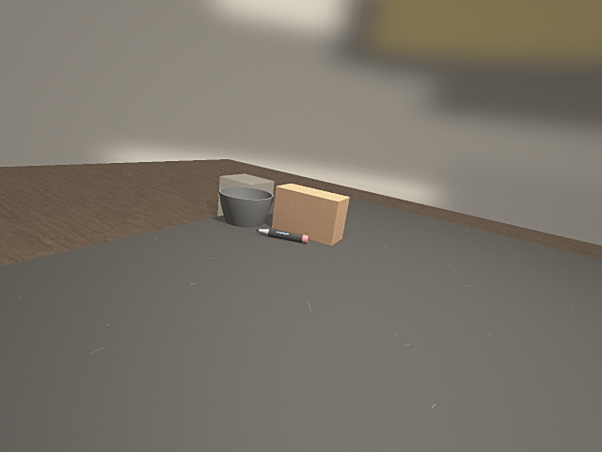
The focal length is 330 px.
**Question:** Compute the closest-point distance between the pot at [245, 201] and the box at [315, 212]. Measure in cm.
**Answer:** 1

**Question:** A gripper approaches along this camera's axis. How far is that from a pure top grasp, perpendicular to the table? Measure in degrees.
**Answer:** 72

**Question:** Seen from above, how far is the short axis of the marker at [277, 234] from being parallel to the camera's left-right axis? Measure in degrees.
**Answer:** 82

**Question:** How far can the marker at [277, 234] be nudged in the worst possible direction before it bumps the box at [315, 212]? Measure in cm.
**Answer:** 2

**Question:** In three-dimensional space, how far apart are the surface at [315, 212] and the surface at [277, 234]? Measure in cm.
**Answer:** 9

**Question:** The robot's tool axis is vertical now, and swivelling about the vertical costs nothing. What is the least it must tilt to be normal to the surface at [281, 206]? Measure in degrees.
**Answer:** 90

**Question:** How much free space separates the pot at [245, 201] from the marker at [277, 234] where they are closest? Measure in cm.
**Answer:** 3

